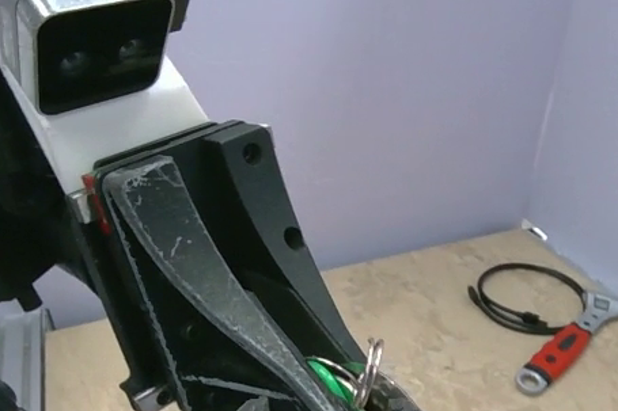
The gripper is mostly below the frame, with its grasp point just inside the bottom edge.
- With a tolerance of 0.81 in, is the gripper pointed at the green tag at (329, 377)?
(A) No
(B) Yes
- A
